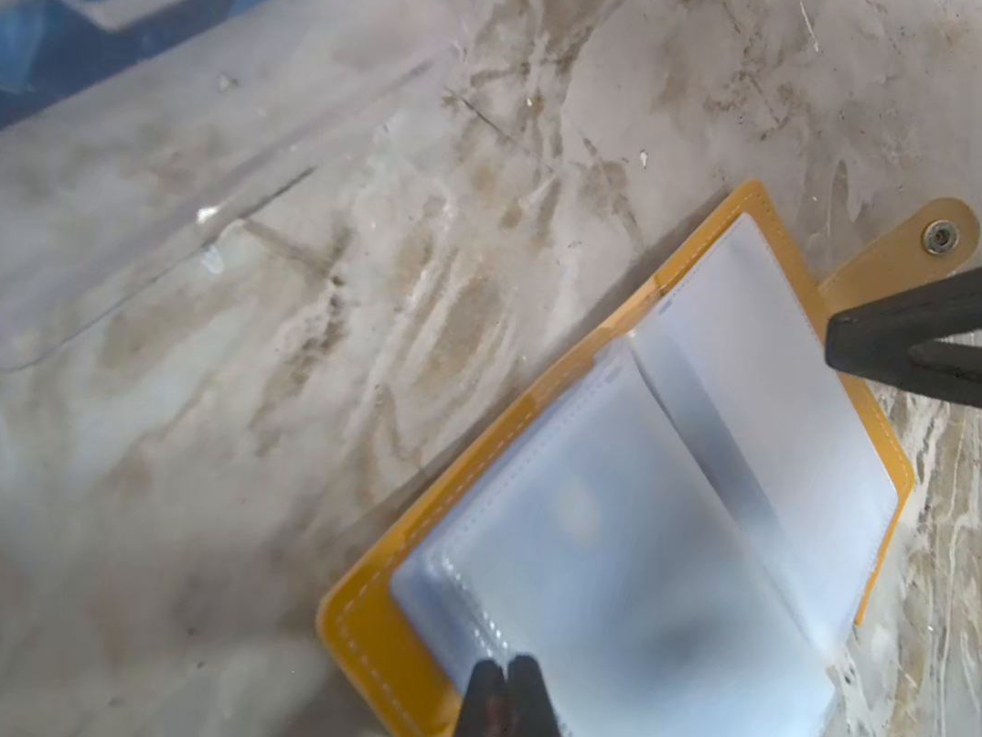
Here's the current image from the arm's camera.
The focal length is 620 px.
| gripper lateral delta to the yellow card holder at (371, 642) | 2 cm left. |
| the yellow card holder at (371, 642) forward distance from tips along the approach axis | 1 cm. |
